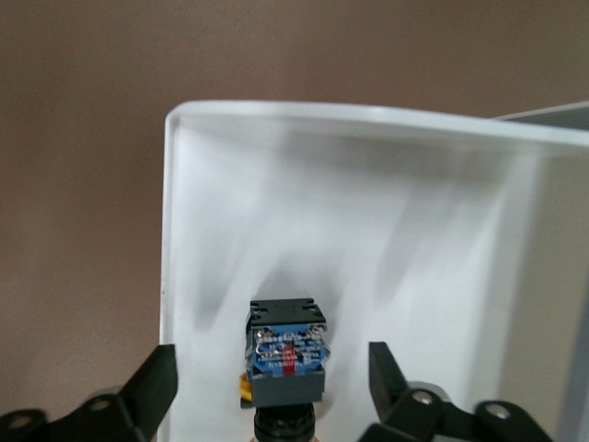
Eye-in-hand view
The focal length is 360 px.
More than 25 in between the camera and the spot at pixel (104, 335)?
No.
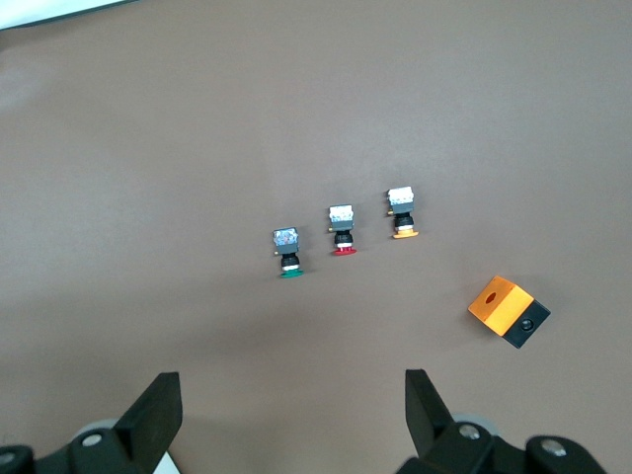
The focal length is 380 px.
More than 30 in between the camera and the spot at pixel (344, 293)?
No.
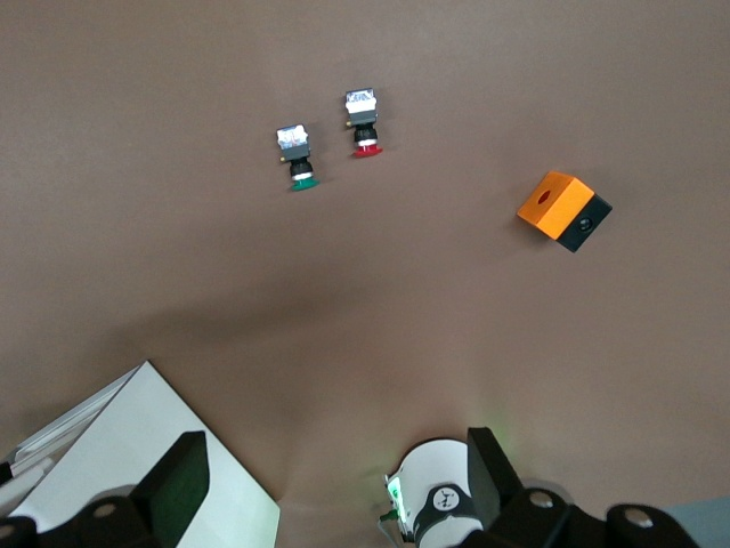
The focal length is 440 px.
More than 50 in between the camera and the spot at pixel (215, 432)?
No.
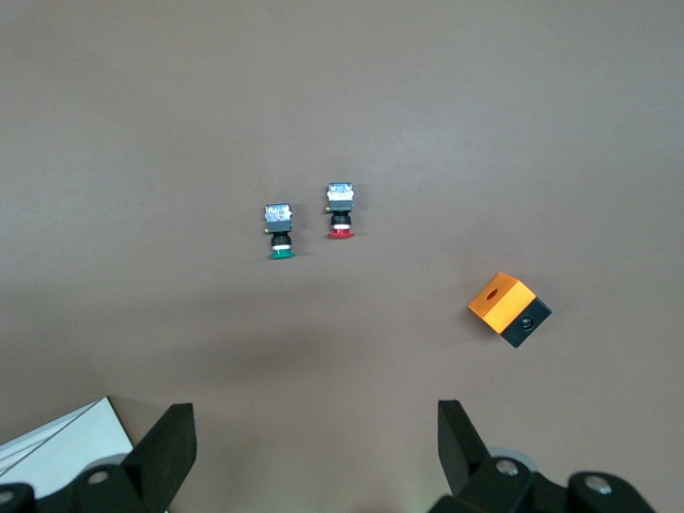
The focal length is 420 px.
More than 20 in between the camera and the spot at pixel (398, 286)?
Yes.
